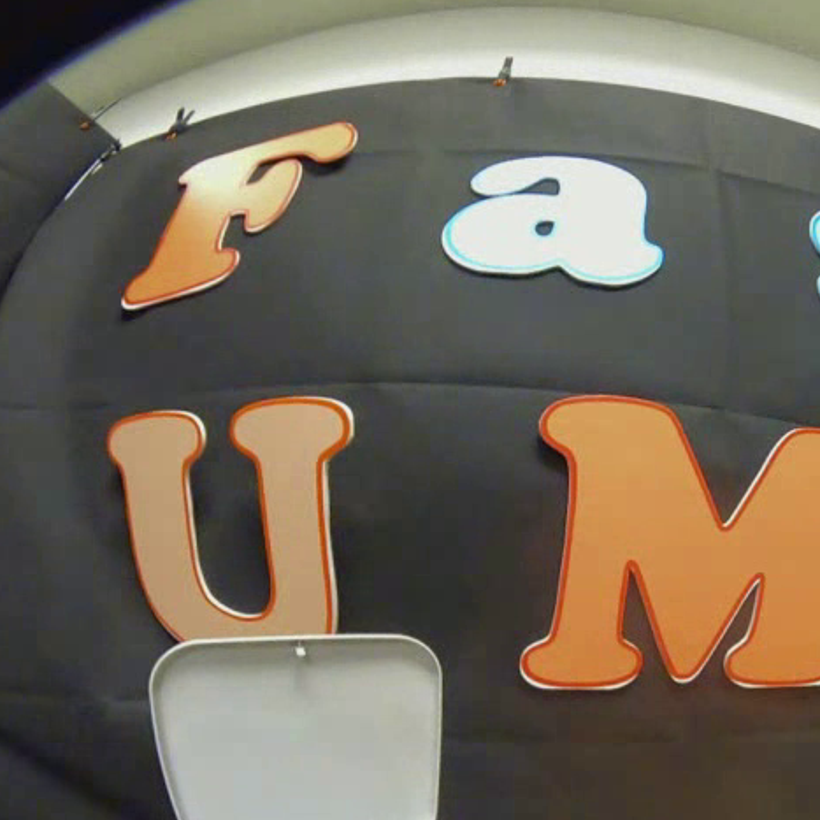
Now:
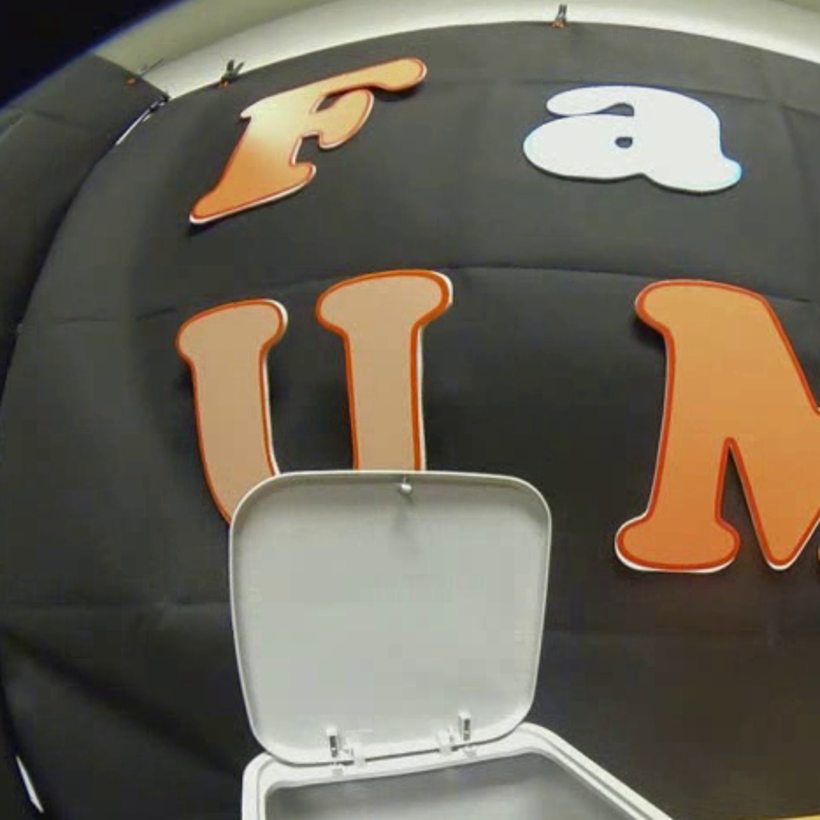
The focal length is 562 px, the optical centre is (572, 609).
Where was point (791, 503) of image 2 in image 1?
[693, 620]
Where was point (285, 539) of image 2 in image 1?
[199, 692]
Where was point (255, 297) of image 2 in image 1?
[177, 408]
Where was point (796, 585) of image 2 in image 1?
[702, 693]
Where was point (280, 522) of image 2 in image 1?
[193, 678]
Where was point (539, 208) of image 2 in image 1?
[453, 310]
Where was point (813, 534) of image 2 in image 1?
[717, 648]
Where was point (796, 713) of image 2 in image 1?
[706, 804]
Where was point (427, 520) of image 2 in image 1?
[325, 675]
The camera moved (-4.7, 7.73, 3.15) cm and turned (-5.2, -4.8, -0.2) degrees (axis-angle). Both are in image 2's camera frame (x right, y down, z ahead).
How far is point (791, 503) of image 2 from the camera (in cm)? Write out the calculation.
Same point in image 1: (693, 620)
Lens distortion: too large to triangulate
Estimated depth ≈ 51.9 cm
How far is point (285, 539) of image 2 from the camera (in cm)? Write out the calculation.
Same point in image 1: (199, 692)
Lens distortion: too large to triangulate
Estimated depth ≈ 28.8 cm
